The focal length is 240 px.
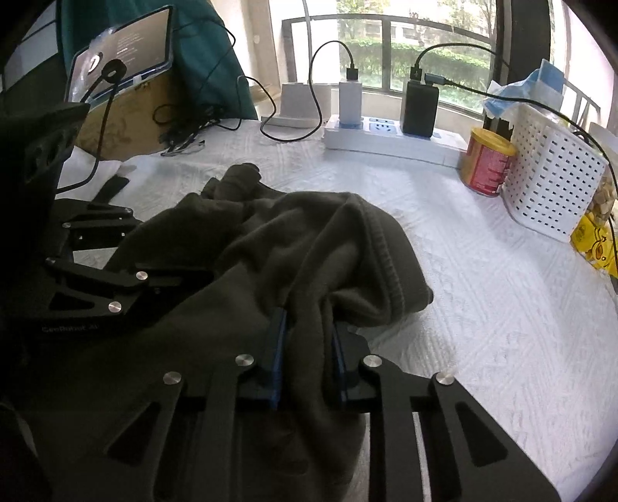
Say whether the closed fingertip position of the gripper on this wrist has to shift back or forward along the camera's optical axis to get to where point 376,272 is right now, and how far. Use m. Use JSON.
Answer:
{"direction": "back", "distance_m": 0.019}

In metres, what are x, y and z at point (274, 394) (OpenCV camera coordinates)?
(-0.011, 0.044, 0.066)

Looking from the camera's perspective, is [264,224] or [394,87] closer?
[264,224]

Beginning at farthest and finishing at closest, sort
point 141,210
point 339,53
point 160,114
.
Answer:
point 339,53 > point 160,114 > point 141,210

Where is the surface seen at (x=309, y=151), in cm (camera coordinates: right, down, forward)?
(0.3, -12.5, 26.4)

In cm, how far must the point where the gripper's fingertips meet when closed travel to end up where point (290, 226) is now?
5.7

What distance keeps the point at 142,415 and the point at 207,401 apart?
0.86 inches

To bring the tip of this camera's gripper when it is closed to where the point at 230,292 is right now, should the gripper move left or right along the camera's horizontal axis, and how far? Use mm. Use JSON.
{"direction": "left", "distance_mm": 44}

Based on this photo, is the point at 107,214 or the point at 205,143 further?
the point at 205,143

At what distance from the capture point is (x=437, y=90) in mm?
182

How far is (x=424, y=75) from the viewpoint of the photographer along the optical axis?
18.4 cm

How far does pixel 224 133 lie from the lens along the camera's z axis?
328 millimetres

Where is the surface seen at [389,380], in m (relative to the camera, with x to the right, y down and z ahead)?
(0.026, 0.040, 0.066)

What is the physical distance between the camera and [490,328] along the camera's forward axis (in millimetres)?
112

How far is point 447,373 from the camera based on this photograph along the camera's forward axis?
0.209 ft

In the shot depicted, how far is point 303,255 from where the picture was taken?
0.424ft

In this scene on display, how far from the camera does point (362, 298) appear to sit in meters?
0.109

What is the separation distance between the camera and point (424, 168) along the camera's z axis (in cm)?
23.1

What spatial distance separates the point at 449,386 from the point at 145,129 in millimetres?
453

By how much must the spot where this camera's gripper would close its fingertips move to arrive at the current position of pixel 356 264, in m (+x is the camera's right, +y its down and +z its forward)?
(0.023, -0.032, -0.014)

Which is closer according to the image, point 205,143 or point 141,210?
point 141,210

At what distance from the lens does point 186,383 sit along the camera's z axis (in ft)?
0.205

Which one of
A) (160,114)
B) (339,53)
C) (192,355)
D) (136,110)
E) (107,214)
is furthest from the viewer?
(339,53)

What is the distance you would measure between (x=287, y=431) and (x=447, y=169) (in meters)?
0.289

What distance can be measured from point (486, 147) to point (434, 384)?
227 mm

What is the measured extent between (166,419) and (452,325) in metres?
0.145

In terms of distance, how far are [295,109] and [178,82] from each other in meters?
0.237
